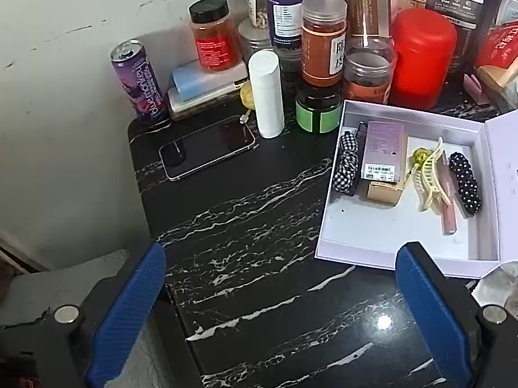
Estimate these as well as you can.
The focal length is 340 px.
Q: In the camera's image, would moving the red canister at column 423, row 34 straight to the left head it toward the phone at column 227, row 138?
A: Yes
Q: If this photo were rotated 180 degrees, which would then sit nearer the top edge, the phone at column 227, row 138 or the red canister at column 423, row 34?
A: The phone
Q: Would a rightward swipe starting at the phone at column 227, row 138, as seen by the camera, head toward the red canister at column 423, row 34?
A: Yes
